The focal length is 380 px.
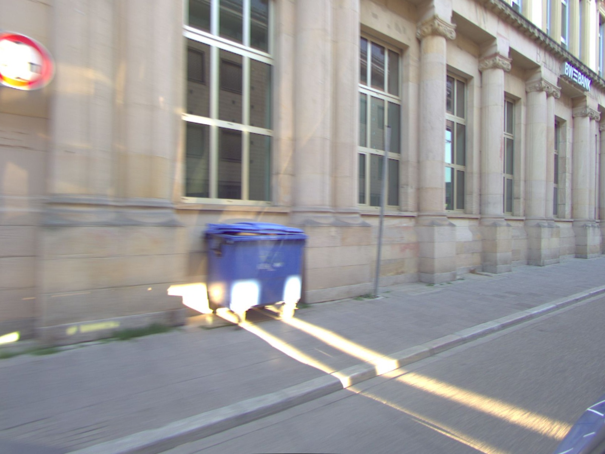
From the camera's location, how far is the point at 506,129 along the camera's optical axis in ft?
40.8

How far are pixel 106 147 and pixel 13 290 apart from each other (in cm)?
190

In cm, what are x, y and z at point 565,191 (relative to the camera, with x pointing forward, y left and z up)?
(1520, -1056, 139)

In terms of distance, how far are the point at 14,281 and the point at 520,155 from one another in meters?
13.8

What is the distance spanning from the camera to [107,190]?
457cm

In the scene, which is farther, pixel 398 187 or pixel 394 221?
pixel 398 187

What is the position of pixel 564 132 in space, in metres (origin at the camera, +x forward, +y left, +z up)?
(15.18, -10.52, 3.63)

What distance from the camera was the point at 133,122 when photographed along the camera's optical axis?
15.5ft

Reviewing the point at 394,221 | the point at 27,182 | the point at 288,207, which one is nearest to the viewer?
the point at 27,182

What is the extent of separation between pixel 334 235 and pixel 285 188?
1193 millimetres

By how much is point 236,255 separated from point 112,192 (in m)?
1.72

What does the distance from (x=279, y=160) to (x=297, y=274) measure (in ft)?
7.34

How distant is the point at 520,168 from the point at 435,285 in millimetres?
6873

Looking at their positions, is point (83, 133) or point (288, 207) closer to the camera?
point (83, 133)

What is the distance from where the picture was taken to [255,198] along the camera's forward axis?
6.58 meters

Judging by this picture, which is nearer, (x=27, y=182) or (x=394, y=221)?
(x=27, y=182)

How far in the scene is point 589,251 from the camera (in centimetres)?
1502

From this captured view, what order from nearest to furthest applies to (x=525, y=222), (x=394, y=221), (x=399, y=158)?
(x=394, y=221), (x=399, y=158), (x=525, y=222)

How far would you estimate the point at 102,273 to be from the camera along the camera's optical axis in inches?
173

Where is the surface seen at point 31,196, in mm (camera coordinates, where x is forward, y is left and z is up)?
(4421, 3228, 354)

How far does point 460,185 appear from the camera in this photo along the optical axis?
36.4 feet

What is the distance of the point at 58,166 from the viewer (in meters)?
4.30

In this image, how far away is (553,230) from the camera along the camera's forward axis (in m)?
12.6
